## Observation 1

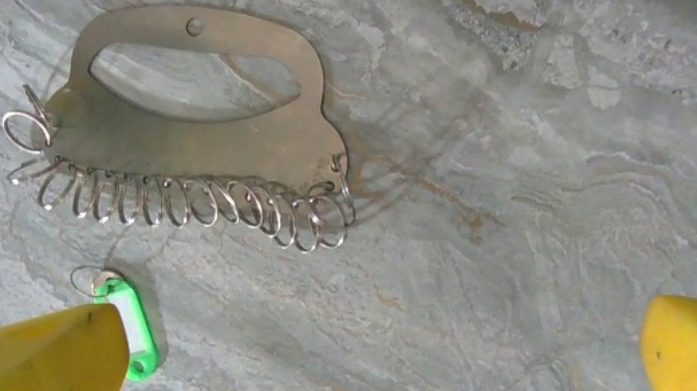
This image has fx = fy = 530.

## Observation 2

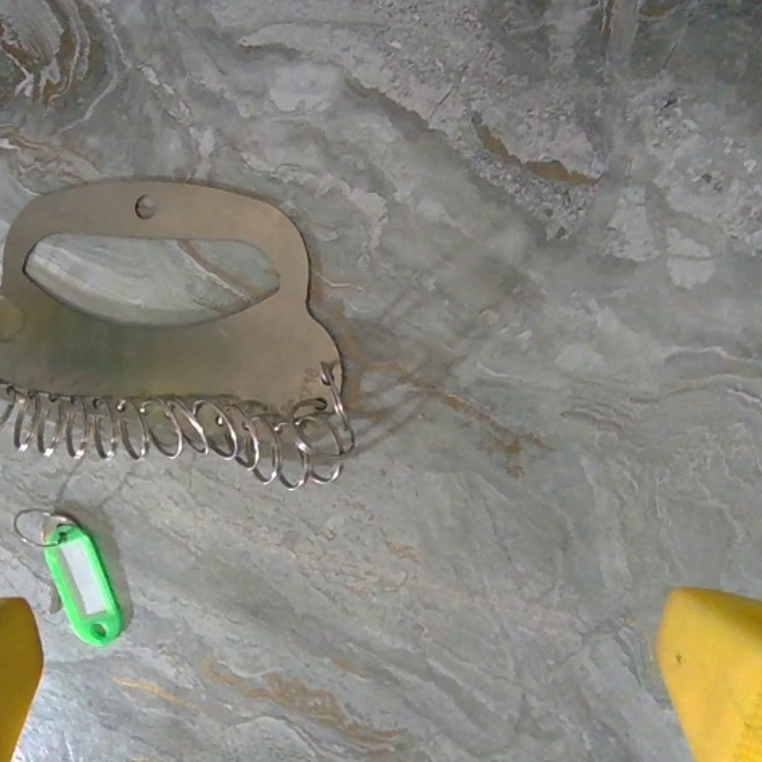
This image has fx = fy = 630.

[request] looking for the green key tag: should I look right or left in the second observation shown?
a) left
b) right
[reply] a) left
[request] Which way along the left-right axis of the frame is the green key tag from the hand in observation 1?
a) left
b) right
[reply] a) left
